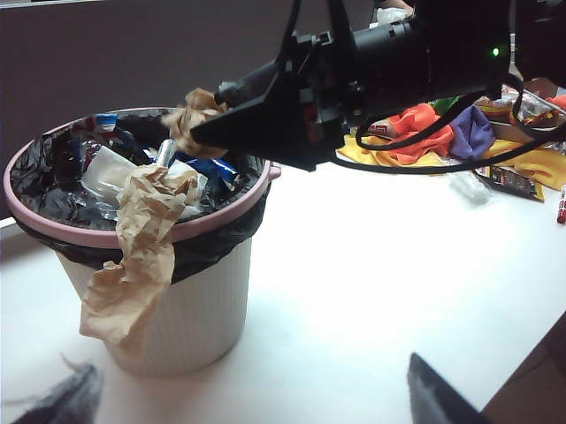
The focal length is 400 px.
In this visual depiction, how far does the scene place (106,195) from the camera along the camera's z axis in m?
0.375

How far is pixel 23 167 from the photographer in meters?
0.385

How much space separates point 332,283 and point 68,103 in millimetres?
516

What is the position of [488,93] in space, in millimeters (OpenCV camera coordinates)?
(133, -81, 271)

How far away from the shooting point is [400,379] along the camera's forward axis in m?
0.514

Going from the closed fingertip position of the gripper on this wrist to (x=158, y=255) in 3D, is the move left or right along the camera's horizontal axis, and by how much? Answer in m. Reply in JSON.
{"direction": "left", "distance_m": 0.091}

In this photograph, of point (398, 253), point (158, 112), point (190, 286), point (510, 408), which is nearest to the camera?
point (190, 286)

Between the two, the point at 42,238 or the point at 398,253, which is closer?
the point at 42,238

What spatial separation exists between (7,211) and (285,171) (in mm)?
526

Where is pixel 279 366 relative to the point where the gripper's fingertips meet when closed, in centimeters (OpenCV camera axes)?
(-0.5, 16.0, 42.5)

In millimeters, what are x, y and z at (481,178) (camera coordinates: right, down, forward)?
(421, -75, 889)

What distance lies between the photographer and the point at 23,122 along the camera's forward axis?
628 mm

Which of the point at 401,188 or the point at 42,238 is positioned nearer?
the point at 42,238

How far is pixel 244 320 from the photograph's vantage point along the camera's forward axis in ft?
1.829

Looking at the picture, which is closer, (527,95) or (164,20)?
(164,20)

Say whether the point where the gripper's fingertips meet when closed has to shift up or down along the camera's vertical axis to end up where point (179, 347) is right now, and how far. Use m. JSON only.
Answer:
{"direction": "down", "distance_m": 0.116}

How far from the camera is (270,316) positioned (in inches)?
22.93

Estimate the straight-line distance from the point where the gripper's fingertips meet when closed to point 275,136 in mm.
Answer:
179

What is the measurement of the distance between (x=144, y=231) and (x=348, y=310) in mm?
378

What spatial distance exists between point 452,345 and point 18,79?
0.733 meters

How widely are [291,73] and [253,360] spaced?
403mm

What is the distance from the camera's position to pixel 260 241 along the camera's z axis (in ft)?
2.336

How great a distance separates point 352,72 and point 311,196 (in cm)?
58.0

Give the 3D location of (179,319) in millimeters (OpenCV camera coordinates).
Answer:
(-118, 112, 425)

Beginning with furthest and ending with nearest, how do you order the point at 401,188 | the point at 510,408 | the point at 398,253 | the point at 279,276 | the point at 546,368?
1. the point at 546,368
2. the point at 510,408
3. the point at 401,188
4. the point at 398,253
5. the point at 279,276

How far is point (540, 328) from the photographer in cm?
58.7

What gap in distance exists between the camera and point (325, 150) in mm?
238
